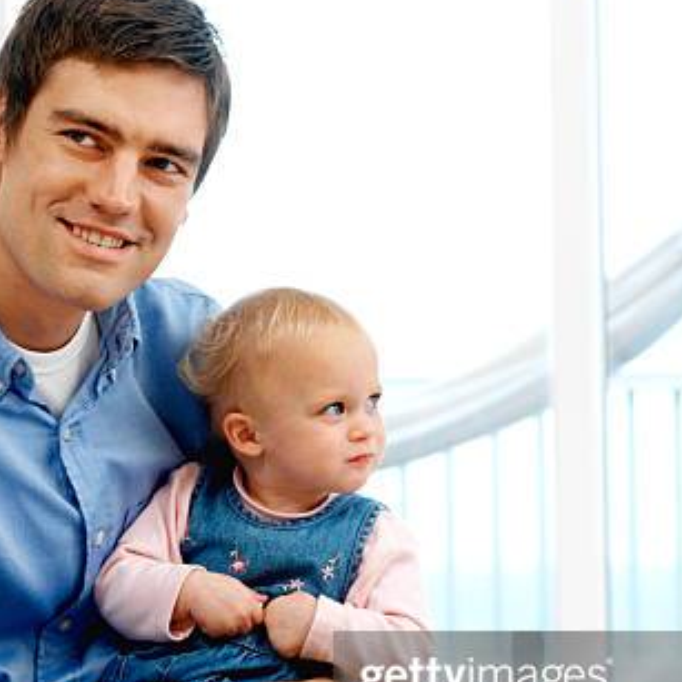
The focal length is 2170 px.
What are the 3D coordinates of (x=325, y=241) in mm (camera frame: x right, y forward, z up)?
(-32, 4358, 199)

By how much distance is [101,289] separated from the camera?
59.8 inches

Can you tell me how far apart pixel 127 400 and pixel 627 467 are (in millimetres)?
2555

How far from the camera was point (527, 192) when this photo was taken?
408 centimetres

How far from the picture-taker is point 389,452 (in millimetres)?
4278

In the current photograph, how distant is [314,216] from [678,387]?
0.79m

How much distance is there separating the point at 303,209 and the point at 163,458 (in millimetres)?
2693

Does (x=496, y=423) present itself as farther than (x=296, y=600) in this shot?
Yes

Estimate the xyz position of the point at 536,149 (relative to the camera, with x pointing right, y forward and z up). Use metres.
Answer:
(0.36, 4.03, 0.35)

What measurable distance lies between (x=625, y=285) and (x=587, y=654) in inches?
26.3

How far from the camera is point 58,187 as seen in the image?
5.00ft

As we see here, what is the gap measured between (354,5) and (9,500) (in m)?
2.92

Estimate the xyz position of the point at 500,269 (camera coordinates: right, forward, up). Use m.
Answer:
(0.32, 4.36, 0.14)

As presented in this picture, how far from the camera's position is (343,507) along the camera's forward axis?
1625 mm

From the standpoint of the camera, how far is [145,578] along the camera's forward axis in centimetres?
154

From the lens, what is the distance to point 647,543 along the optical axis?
4.01 metres

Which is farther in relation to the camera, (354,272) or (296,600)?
(354,272)

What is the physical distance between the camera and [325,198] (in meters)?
4.33

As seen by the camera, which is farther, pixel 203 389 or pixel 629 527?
pixel 629 527

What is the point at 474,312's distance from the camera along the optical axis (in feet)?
14.2

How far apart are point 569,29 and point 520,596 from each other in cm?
318
